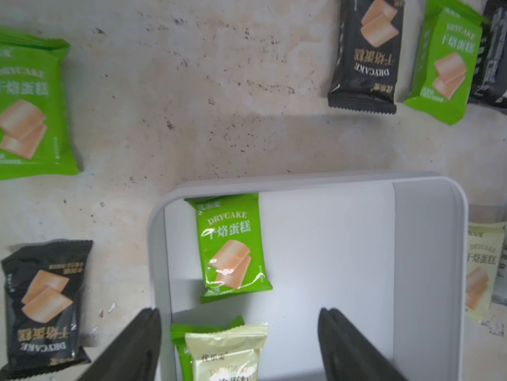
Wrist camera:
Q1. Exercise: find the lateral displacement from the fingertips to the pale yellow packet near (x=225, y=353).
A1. left: 0.2 cm

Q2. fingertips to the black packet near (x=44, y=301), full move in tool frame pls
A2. left: 12.1 cm, down: 5.2 cm, forward: 4.1 cm

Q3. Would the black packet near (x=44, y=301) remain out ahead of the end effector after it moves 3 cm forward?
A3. yep

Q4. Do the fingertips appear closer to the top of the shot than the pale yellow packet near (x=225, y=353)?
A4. yep

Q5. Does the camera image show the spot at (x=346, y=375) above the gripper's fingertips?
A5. nope

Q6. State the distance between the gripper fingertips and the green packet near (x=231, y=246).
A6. 5.6 cm

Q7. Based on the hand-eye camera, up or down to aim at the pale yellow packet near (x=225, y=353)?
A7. down

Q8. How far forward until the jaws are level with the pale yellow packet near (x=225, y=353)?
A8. 2.2 cm

